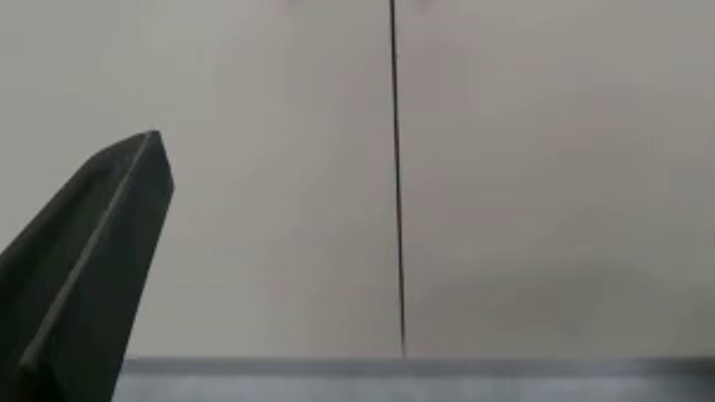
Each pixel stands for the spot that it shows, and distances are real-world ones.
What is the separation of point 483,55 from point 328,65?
0.317 ft

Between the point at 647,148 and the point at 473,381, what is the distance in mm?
359

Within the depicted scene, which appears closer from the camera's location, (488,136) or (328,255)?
(488,136)

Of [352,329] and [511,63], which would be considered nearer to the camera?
[511,63]

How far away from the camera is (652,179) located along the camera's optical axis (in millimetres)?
545

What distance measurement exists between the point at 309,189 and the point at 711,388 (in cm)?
49.6

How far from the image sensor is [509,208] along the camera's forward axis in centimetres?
56.8

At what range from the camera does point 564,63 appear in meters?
0.476

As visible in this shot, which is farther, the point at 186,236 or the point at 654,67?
the point at 186,236

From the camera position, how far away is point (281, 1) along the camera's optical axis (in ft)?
1.490

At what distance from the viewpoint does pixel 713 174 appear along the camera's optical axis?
1.771ft

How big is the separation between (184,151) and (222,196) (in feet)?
0.153

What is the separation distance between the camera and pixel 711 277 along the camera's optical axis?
2.037 feet

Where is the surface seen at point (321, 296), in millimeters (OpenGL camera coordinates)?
(-28, -79, -647)

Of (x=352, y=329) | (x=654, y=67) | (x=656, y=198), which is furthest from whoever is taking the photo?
(x=352, y=329)

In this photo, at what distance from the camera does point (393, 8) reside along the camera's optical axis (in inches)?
17.95

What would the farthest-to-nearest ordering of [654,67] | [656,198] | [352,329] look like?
[352,329] → [656,198] → [654,67]

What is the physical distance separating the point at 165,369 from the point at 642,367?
0.498 meters

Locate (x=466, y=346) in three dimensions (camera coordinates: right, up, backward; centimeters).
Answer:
(9.9, -13.0, -69.1)

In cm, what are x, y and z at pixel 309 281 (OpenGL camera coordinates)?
(-3.7, -6.5, -63.2)

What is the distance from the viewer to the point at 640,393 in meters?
0.775

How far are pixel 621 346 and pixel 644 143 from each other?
0.800 ft

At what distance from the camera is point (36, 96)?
511mm
